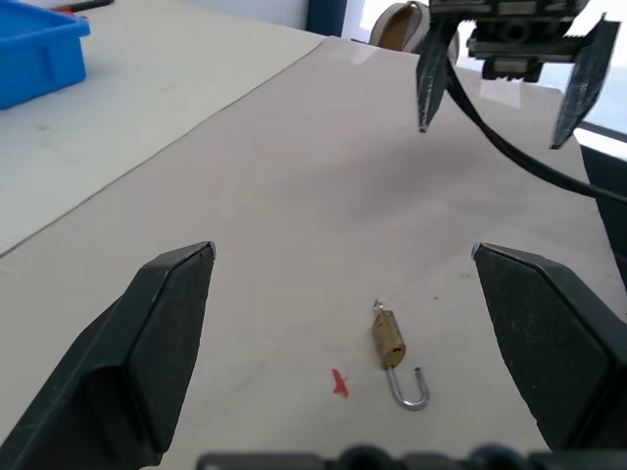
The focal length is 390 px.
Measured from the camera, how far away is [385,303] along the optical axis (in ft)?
0.771

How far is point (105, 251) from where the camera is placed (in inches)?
9.70

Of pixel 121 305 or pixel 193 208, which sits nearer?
pixel 121 305

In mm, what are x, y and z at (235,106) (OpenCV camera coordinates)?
(-85, -143, 424)

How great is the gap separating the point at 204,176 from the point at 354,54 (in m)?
0.403

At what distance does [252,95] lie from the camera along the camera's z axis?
1.471 feet

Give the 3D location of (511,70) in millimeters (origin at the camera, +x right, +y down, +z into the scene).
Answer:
(117, -98, 224)

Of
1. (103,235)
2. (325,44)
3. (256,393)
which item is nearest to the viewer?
(256,393)

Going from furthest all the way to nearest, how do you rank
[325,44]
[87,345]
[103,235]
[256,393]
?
[325,44], [103,235], [256,393], [87,345]

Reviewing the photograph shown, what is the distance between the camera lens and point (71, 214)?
26.9 cm

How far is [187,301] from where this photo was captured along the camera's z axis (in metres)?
0.082

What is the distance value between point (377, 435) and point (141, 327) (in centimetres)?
14.7

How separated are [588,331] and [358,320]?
16.4cm

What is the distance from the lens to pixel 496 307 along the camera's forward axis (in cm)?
9.3

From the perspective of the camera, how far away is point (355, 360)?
20.3 cm

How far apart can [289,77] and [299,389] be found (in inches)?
16.62

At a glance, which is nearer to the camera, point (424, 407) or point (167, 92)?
point (424, 407)

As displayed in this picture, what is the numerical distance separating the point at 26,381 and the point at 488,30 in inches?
11.82

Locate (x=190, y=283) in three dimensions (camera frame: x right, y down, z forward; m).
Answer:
(-0.027, 0.010, 0.085)

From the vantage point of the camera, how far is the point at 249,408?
7.03 inches

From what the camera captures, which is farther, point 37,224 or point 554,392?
point 37,224

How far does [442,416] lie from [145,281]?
16.5 centimetres

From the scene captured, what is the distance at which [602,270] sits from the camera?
0.906 ft
